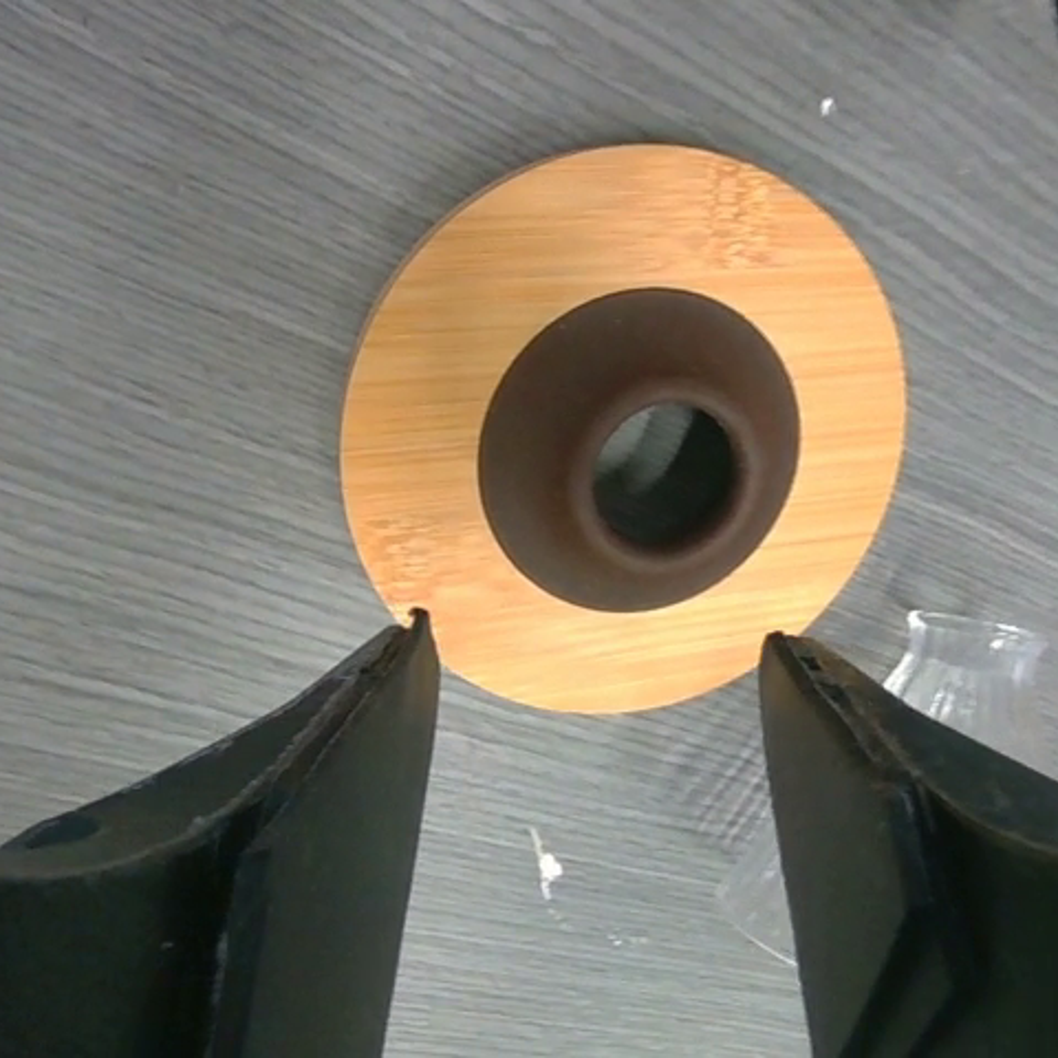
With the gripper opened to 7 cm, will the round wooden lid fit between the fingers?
Nope.
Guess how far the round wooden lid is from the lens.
17.5 cm.
